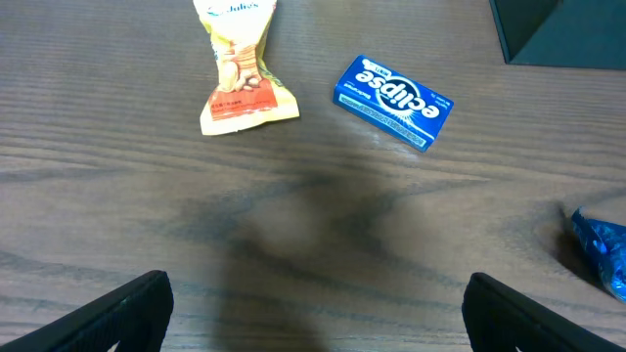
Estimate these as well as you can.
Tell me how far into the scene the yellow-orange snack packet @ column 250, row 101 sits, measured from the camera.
0.210 m

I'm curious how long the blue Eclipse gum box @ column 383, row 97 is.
0.076 m

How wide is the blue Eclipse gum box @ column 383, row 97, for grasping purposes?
0.038 m

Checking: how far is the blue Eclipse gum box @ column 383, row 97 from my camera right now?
0.215 m

